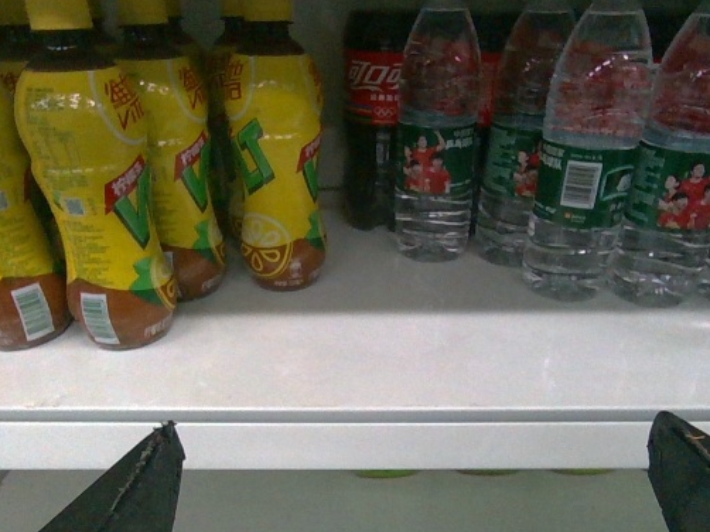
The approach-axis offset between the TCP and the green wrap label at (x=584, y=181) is 30.3 centimetres.
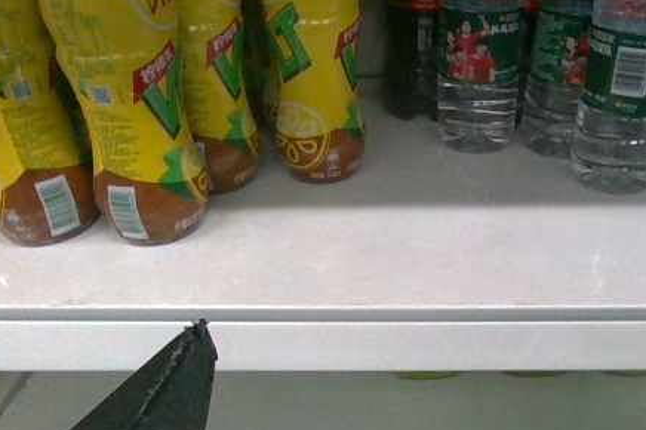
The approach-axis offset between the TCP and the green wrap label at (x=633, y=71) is 30.3 centimetres.
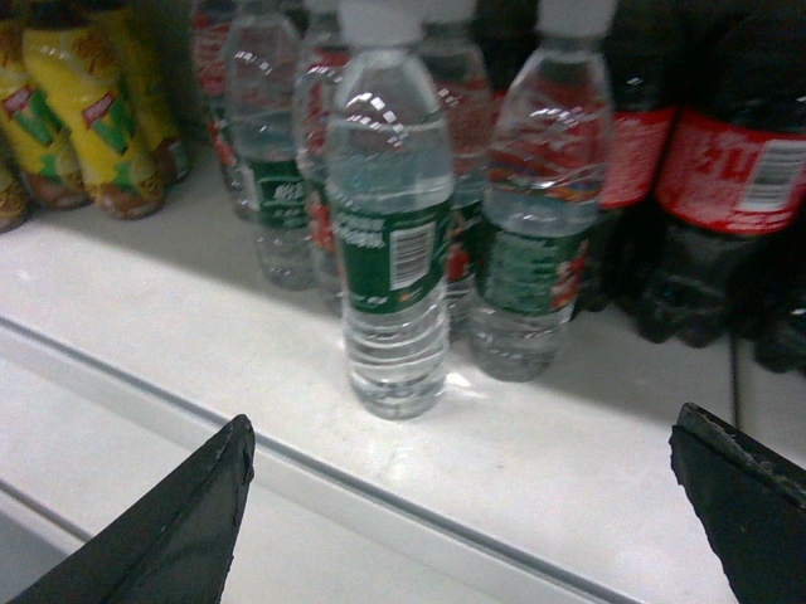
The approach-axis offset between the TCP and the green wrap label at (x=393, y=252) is 13.3 centimetres.
